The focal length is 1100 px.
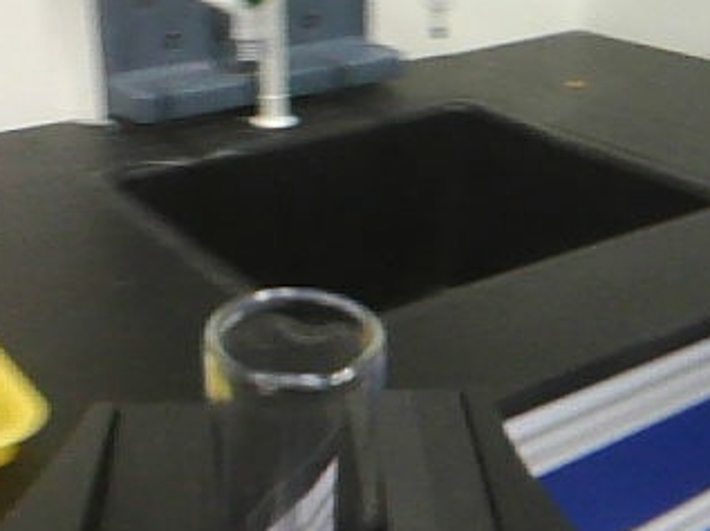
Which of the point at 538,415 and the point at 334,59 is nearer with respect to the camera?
the point at 538,415

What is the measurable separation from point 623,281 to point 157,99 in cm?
58.0

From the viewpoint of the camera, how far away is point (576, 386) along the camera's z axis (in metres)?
0.817

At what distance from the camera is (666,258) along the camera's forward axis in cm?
98.0

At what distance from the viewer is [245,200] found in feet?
4.064

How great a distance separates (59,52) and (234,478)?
1247 mm

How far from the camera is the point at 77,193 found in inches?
42.89

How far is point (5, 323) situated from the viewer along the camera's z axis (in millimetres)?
837

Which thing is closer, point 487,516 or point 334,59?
point 487,516

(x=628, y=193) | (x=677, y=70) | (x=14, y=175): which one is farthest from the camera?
(x=677, y=70)

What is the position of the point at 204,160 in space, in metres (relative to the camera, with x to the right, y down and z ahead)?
(-0.163, -0.114, 1.192)

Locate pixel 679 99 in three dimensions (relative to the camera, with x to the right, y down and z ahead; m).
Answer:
(0.411, -0.211, 1.426)

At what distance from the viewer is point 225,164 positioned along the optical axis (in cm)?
120.7

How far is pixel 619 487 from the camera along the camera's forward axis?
0.932 metres

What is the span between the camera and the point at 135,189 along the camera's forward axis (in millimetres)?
1147

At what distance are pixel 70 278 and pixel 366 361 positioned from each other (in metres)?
0.835

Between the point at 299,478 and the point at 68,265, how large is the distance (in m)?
0.865

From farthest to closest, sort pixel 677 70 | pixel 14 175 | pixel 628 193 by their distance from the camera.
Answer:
pixel 677 70 → pixel 628 193 → pixel 14 175

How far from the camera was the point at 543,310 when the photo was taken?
88.7 cm

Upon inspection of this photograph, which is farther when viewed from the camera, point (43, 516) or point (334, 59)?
point (334, 59)

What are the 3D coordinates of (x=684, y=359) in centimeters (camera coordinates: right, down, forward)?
(26.6, 7.5, 92.4)

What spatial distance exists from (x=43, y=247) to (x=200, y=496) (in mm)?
903

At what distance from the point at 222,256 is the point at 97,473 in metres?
1.148
